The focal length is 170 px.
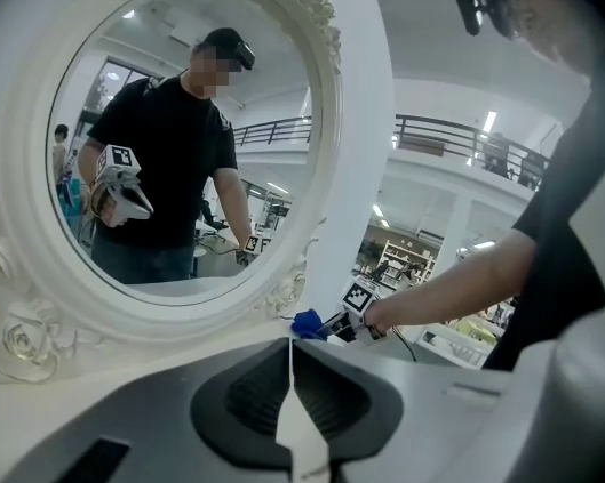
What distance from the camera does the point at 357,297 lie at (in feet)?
1.29

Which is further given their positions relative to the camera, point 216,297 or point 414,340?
point 414,340

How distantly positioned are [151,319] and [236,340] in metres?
0.21

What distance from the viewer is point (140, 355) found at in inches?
6.55

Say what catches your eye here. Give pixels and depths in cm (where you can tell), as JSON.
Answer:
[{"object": "mirror", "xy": [24, 305]}, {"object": "cloth", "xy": [310, 322], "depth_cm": 44.7}]

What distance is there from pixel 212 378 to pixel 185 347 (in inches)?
11.32

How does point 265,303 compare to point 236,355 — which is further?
point 265,303

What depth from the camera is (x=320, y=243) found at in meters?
0.54

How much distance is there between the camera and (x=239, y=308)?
316 millimetres

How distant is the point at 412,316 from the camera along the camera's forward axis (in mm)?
328

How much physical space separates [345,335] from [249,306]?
26.1 cm

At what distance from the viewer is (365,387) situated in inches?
1.98

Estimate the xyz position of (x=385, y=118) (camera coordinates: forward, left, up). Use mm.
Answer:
(805, -464, 678)

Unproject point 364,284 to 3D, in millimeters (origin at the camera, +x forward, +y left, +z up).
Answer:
(399, -150, -103)

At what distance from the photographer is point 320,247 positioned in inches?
21.70

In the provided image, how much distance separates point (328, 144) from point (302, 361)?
446mm

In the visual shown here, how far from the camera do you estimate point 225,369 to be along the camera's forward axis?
0.196 ft

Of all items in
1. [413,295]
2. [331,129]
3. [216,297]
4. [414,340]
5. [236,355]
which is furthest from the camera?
[414,340]
